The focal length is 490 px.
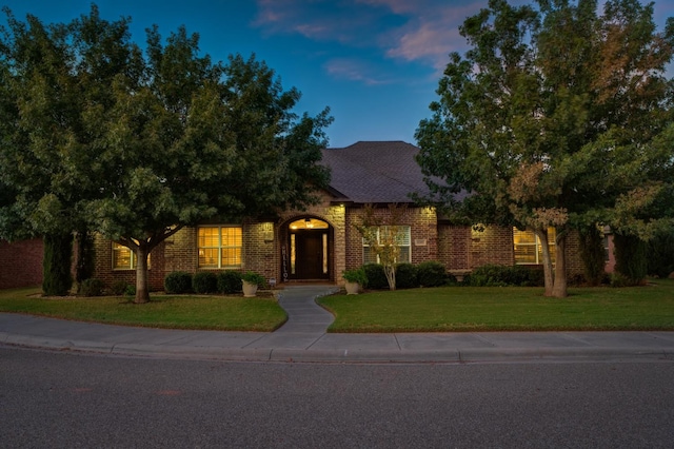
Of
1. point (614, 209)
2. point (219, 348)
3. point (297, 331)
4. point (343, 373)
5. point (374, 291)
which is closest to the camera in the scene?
point (343, 373)

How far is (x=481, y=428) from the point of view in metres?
4.45

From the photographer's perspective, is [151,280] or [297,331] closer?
[297,331]

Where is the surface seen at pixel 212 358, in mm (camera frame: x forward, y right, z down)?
(7871, -1998, 2150)

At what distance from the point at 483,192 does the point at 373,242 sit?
481 cm

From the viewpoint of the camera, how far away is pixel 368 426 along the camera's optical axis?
456cm

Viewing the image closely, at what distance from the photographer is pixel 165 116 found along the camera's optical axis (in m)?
12.1

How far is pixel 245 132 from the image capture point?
14.1m

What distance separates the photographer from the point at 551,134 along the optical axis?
12.4 meters

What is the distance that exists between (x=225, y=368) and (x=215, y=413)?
2.25 m

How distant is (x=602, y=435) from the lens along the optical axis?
166 inches

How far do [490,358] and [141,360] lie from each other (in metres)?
5.42

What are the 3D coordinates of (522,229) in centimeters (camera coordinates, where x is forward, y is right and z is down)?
(1596, 604, 15)

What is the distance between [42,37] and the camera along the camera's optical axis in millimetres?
12562

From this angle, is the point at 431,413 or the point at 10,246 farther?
the point at 10,246

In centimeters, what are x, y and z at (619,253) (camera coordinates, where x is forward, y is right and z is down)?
(1933, 1112, 114)

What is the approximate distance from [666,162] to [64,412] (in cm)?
1452

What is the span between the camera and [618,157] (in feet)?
39.7

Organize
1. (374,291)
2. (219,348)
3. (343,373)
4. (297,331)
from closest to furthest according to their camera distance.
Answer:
(343,373) < (219,348) < (297,331) < (374,291)

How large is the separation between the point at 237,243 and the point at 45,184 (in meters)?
8.03

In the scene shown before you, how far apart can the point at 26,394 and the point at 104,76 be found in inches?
401

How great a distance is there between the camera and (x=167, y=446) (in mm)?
4074

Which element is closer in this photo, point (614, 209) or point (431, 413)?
point (431, 413)
